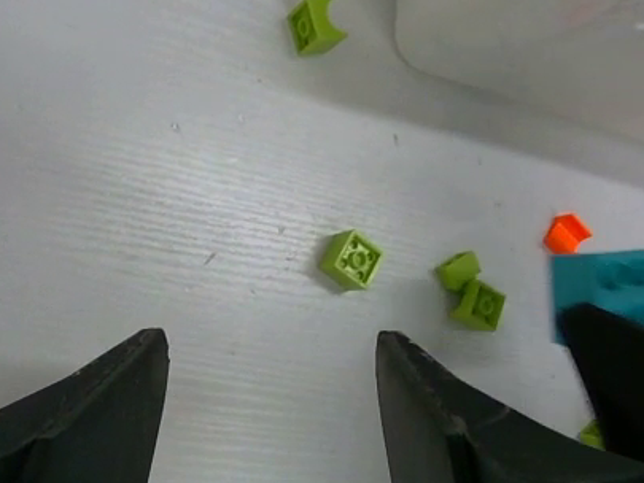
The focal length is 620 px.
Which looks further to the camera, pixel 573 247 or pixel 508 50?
pixel 573 247

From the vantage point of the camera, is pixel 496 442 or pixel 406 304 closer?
pixel 496 442

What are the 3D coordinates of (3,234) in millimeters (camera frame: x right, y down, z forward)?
(-94, -2, 180)

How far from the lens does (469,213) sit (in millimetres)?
265

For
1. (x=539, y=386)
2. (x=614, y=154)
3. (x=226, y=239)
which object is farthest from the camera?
(x=614, y=154)

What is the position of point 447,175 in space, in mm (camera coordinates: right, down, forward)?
(52, -27, 262)

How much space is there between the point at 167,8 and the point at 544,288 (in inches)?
7.67

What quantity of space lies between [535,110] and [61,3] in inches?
7.99

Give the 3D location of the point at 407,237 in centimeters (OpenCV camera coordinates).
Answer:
(3.4, -0.1, 24.9)

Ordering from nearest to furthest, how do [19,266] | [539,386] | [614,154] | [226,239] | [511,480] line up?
[511,480] < [19,266] < [226,239] < [539,386] < [614,154]

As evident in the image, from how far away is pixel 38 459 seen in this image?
0.242ft

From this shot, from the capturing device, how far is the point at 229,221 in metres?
0.214

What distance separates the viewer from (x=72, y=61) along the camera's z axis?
0.195 m

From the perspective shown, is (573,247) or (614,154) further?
(614,154)

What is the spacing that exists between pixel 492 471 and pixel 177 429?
0.497 feet

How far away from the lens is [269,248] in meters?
0.220

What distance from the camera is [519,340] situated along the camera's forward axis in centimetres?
27.1

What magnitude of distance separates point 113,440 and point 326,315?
0.425 feet

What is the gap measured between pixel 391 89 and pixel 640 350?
0.133 m

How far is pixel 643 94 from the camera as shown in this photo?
0.847ft

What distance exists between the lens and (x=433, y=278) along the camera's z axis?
0.828 ft

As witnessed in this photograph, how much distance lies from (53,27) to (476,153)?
170mm

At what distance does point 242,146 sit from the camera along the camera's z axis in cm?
21.9
